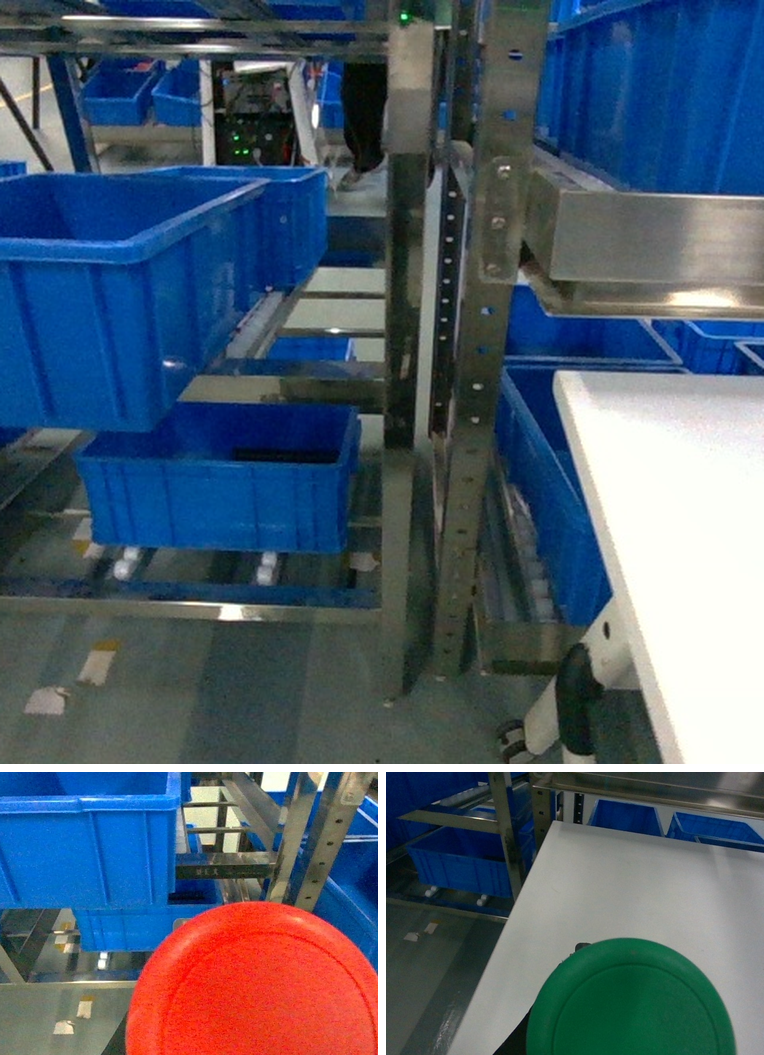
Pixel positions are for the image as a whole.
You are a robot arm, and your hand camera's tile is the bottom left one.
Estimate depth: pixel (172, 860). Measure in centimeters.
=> 45.6
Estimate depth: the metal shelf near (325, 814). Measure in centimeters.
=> 60.9
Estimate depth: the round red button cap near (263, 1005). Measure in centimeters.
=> 7.3
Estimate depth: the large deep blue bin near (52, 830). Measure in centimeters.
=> 40.0
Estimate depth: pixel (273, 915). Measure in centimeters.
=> 7.6
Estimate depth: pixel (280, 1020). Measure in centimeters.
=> 7.3
